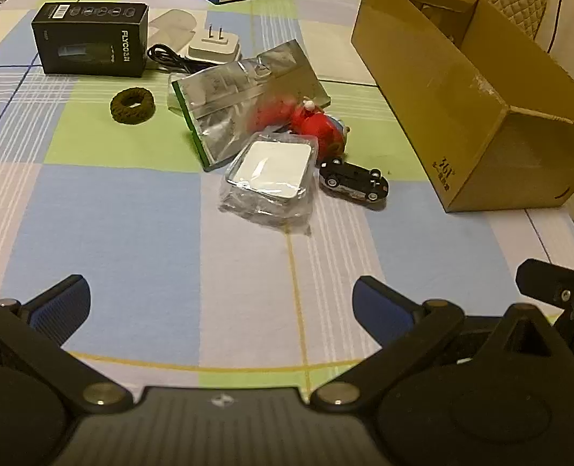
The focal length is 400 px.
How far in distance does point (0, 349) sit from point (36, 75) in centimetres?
44.5

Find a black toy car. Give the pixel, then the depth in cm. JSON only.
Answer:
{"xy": [354, 179], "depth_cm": 35.5}

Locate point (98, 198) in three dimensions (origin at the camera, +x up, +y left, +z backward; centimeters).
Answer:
(2.6, 15.5, -30.5)

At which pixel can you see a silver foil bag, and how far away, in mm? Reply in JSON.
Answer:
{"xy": [244, 95], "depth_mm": 350}

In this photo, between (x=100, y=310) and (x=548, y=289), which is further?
(x=100, y=310)

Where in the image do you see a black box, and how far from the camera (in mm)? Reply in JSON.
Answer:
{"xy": [91, 38], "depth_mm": 357}

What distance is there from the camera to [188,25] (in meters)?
0.465

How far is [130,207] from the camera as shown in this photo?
308 millimetres

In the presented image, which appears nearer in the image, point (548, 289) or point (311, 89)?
point (548, 289)

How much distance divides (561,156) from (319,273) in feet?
0.949

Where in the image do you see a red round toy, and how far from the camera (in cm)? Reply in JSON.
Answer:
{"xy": [316, 124], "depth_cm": 35.9}

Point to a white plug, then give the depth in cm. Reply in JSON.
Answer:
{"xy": [214, 46], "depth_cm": 43.2}

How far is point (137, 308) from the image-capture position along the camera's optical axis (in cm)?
26.1

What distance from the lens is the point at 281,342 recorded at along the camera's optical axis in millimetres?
272

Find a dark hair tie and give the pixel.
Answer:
(132, 105)

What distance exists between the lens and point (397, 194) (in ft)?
1.265

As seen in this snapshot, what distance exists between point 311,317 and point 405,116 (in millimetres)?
277

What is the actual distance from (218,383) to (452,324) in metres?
0.194

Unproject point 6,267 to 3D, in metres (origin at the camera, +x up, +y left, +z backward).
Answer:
(-0.033, 0.207, -0.246)

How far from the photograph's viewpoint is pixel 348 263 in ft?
1.063

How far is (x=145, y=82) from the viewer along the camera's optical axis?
0.413 m

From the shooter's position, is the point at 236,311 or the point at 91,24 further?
the point at 91,24

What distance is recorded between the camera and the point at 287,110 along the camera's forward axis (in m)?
0.391
